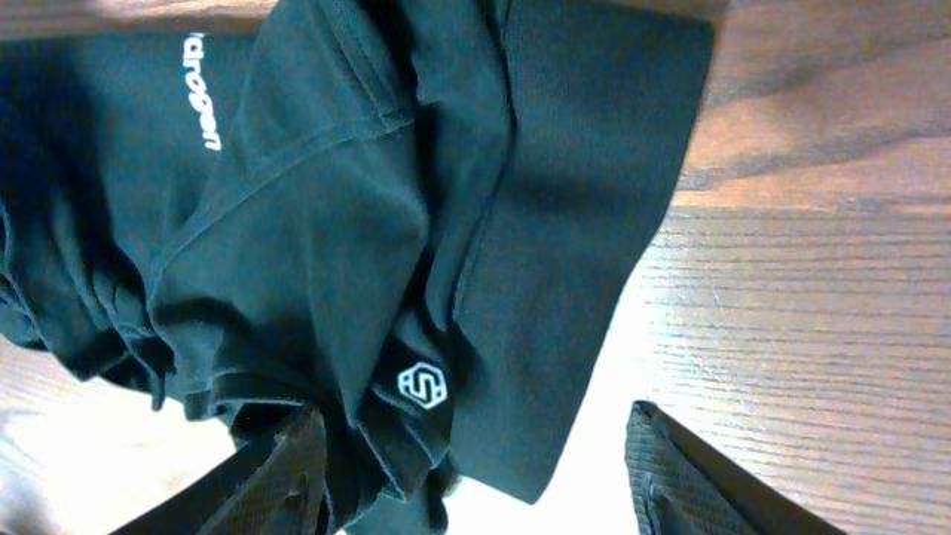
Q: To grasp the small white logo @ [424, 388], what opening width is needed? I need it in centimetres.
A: 1.6
